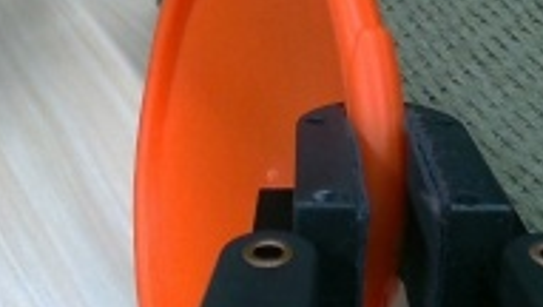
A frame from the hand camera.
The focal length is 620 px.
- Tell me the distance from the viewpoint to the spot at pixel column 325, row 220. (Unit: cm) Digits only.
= 7.3
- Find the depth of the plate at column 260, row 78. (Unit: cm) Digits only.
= 19.3
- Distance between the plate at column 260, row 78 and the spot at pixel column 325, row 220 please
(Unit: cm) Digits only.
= 12.4
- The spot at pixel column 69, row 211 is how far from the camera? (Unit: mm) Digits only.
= 387
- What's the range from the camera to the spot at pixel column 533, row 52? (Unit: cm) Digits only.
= 38.4
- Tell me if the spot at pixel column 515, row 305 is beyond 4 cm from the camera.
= yes
